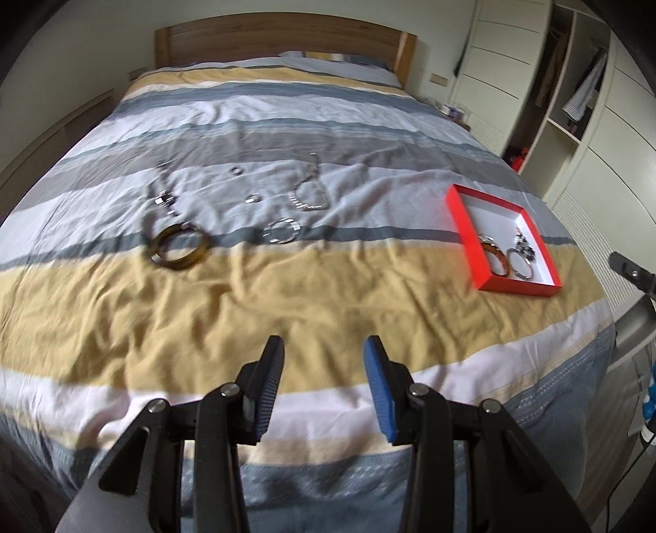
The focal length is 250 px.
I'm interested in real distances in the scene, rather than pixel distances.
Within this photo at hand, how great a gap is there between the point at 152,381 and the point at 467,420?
0.772 ft

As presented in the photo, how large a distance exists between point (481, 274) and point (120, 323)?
1.462 feet

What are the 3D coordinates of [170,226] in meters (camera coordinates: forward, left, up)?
(0.283, 0.203, 0.065)

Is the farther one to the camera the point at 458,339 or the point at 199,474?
the point at 458,339

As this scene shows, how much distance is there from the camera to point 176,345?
194 millimetres

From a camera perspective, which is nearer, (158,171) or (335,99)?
(158,171)

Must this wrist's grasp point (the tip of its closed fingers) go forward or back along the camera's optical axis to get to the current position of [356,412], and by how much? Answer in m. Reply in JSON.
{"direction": "forward", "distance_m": 0.051}

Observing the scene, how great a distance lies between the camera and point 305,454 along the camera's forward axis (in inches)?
5.97

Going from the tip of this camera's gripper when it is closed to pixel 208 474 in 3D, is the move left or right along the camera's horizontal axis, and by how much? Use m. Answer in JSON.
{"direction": "left", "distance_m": 0.027}

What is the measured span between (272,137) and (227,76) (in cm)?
96.9

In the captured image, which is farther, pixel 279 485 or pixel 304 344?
pixel 304 344

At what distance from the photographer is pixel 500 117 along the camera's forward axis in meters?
1.149

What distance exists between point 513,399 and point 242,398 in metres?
0.292

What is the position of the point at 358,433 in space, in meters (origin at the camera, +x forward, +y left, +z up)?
(0.168, -0.026, -0.123)

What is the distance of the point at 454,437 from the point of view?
6.2 centimetres

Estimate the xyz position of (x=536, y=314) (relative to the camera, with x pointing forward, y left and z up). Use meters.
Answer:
(0.290, -0.335, -0.061)

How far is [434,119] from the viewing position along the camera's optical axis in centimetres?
85.3

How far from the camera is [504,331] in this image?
10.50 inches

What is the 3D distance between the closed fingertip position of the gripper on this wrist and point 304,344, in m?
0.092

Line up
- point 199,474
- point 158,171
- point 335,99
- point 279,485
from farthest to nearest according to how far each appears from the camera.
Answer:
point 335,99, point 158,171, point 279,485, point 199,474

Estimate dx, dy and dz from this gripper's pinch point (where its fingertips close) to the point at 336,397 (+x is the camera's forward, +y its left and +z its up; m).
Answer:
(0.065, -0.010, -0.067)

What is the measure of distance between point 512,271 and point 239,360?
0.429m

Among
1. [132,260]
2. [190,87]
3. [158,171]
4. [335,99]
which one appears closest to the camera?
[132,260]

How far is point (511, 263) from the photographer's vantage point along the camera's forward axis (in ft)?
1.174

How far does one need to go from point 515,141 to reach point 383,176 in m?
1.621

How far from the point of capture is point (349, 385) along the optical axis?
20.4 cm

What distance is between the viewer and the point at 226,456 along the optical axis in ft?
0.157
